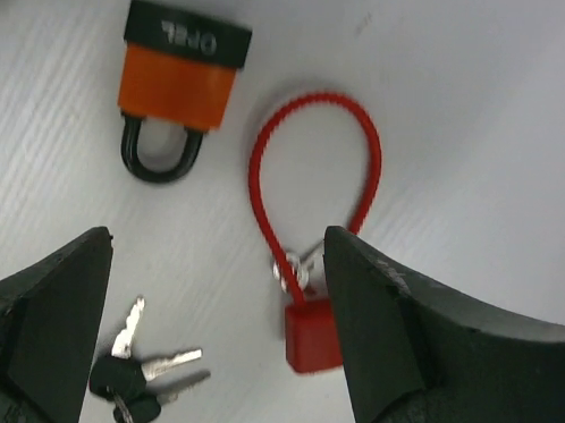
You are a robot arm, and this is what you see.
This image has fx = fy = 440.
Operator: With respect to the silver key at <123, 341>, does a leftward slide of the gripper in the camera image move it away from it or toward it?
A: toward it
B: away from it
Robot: A
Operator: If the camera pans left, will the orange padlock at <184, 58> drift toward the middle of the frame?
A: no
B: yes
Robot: B
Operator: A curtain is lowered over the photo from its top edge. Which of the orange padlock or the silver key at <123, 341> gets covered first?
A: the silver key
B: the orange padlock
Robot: B
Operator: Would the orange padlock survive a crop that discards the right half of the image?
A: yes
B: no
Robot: A
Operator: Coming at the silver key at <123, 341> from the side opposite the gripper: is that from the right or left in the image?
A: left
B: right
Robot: A
